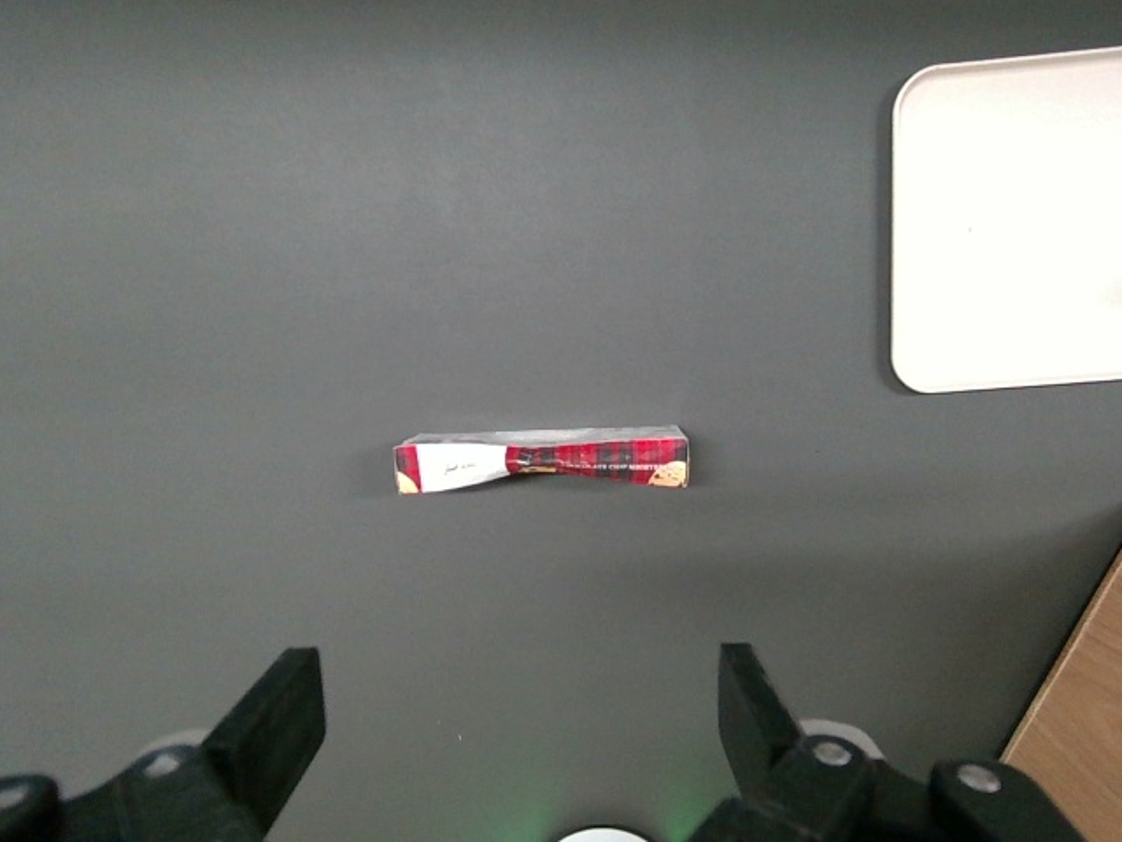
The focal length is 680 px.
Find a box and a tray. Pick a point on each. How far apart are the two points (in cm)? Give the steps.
Box: pixel (540, 463), depth: about 53.2 cm
Tray: pixel (1008, 220), depth: about 57.2 cm
Gap in the image plane: about 44.5 cm
Depth gap = 57.2 - 53.2 = 4.0 cm
Straight-line distance = sqrt(gap in the image plane^2 + depth gap^2) = sqrt(44.5^2 + 4.0^2) = 44.7 cm
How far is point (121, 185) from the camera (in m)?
0.584
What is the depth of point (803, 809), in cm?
8.8
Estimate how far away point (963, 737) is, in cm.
65.1
